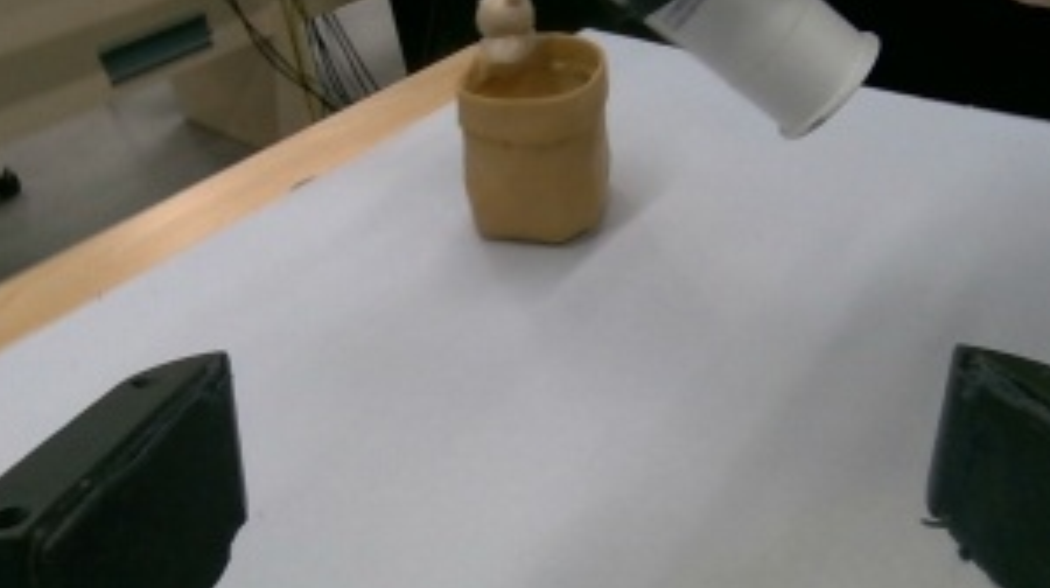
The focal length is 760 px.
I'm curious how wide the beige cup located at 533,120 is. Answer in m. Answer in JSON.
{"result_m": 0.064}
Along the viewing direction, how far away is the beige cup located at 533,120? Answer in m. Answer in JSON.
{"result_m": 0.320}
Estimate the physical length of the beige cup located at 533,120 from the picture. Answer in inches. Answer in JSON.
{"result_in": 3.6}
